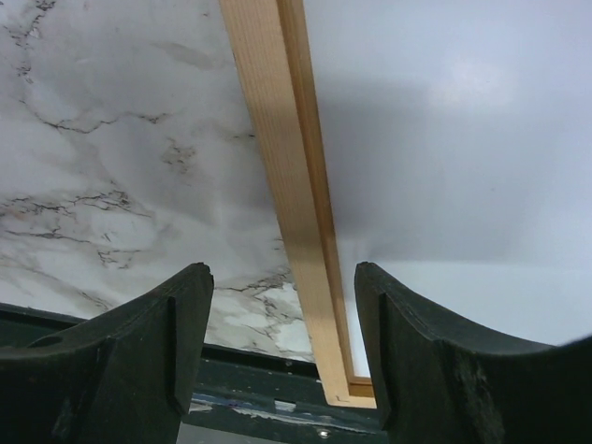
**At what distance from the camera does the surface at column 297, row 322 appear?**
8.3 in.

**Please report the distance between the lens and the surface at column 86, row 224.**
7.2 in.

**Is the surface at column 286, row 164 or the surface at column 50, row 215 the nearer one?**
The surface at column 286, row 164.

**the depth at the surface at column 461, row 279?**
6.7 in.

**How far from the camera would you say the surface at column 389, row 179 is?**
5.5 in.

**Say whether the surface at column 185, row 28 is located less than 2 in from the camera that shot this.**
No.

